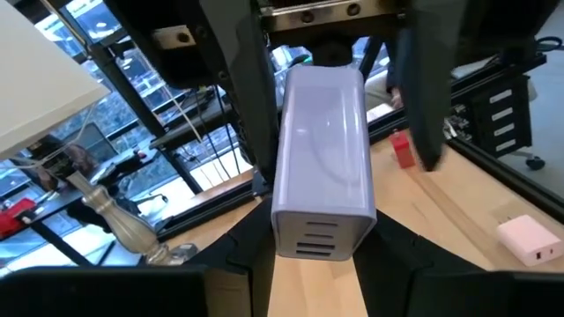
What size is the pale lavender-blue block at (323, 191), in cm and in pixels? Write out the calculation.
Actual size ≈ 6.9 cm
Edge pixels: (323, 66), (323, 260)
Size in pixels = 260 − 66 = 194 px
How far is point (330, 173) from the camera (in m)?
0.078
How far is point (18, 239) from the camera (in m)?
3.473
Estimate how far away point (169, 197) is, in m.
3.315
